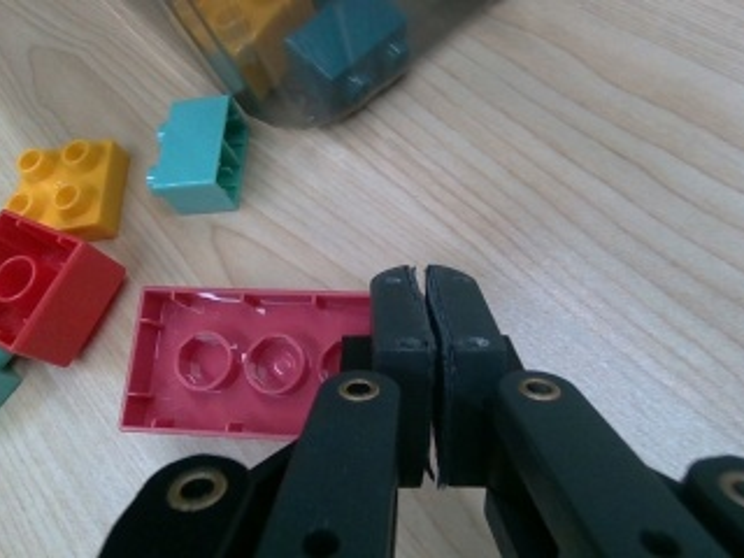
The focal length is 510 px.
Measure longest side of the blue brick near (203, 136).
~3.4cm
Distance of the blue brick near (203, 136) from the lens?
~14.5cm
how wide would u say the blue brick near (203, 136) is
~2.3cm
